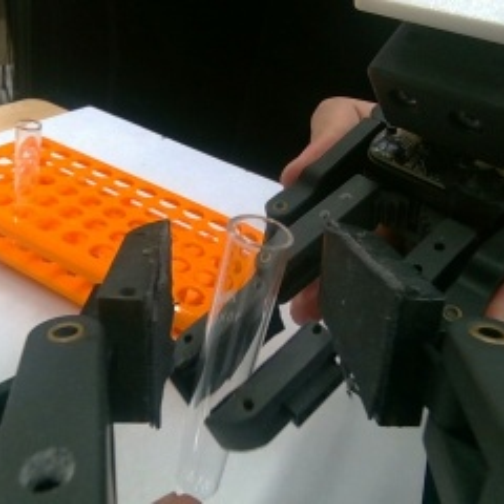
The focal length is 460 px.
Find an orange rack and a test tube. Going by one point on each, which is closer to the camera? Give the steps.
Orange rack: at (55, 236), depth ≈ 30.3 cm
Test tube: at (225, 332), depth ≈ 11.7 cm
Depths: 11.7 < 30.3
Closer to the camera: test tube
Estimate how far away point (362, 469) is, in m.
0.262
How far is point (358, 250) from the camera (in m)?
0.089
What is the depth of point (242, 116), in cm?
116.6
